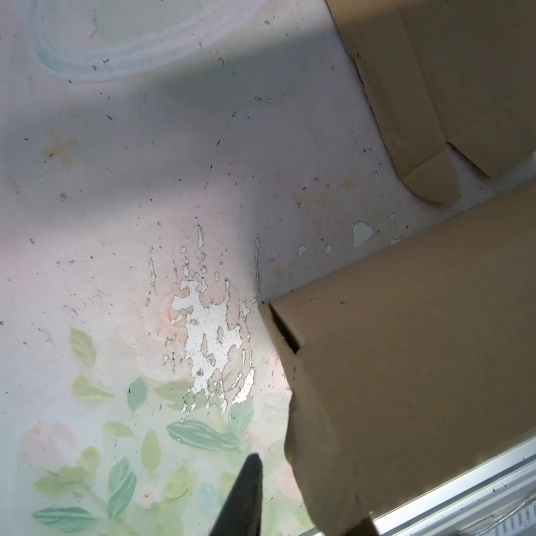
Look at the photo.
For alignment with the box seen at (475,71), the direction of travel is right.
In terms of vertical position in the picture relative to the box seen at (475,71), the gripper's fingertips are further down.
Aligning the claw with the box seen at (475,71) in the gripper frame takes 0.161 metres right and 0.130 metres up.
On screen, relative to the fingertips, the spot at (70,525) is lower.
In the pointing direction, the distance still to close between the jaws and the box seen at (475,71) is 0.241 metres.
